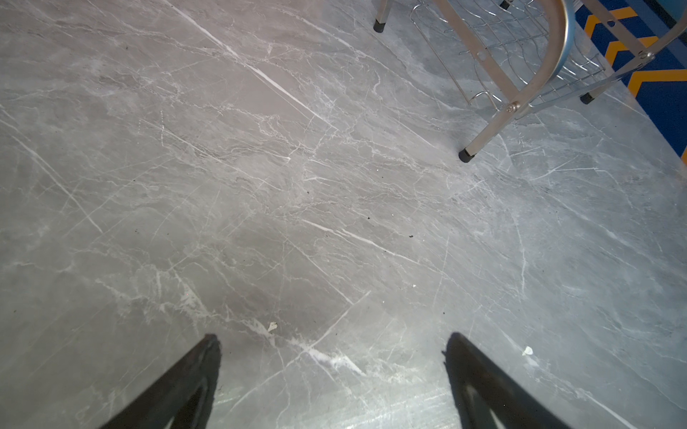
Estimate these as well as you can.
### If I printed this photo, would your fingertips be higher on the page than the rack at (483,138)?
no

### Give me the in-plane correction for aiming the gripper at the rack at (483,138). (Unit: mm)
170 mm to the right; 33 mm up

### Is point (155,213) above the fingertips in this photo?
yes

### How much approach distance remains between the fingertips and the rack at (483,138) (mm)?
approx. 219 mm

